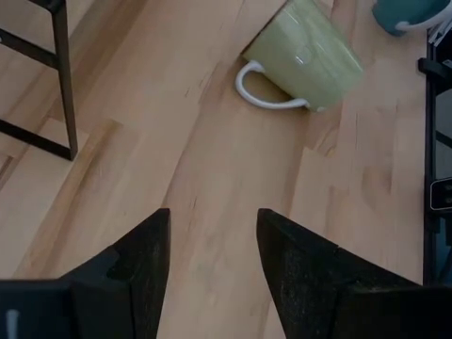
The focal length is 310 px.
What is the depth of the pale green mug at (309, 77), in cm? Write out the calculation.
Physical span ≈ 11.9 cm
Edges: (260, 34), (337, 101)
Span in the image = √((337 - 260)² + (101 - 34)²) = 102 px
Depth = focal length · physical span / span in the image = 310 · 11.9 / 102 = 36.2 cm
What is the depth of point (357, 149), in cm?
41.1
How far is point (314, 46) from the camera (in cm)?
32.9
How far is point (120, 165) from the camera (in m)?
0.306
